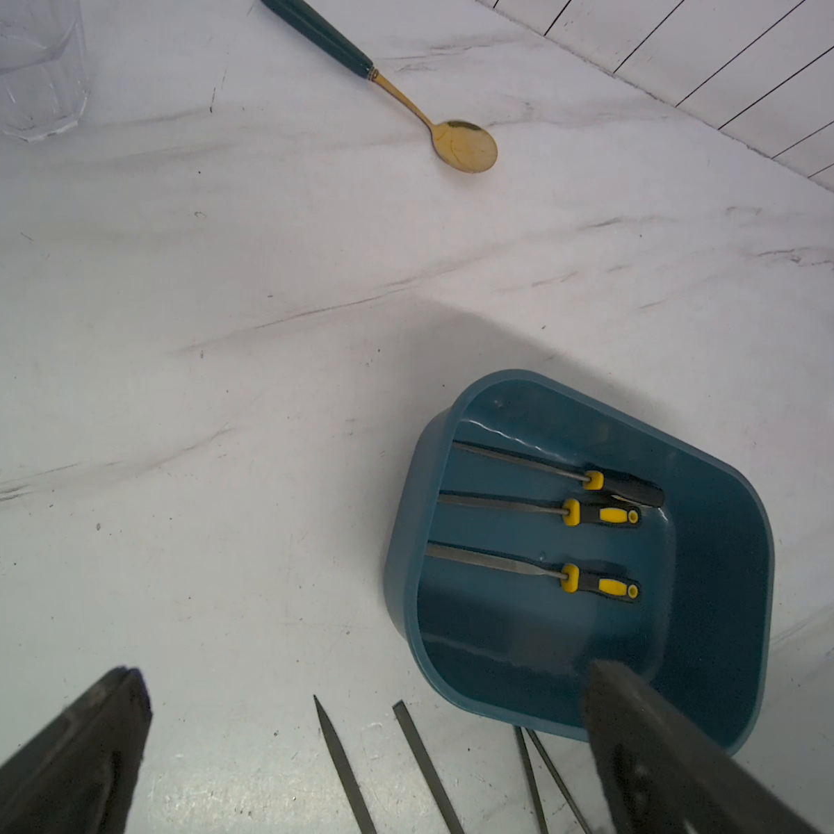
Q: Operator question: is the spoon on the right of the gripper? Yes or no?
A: Yes
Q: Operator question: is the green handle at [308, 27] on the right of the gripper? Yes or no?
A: No
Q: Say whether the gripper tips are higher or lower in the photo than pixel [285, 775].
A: Higher
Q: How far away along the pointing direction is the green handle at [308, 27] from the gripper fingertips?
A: 319 mm
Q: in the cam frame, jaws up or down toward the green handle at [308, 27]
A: Up
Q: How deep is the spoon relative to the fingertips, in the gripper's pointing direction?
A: 310 mm
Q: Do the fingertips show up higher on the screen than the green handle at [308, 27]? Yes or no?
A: No
